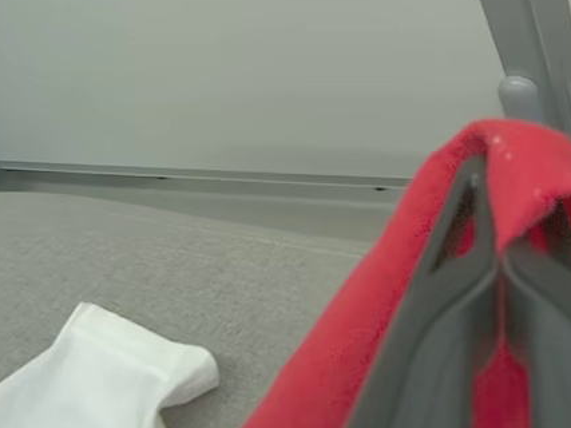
What's the distance from my viewpoint to pixel column 518, row 71 (mm)?
540
Compared with pixel column 166, row 379, is pixel column 206, row 30 farther from the camera? Yes or no?
yes
How much distance separates the camera from pixel column 165, row 262 (mm)?
427
is pixel column 328, row 90 more distant from the lens than pixel column 195, row 107
Yes or no?
no
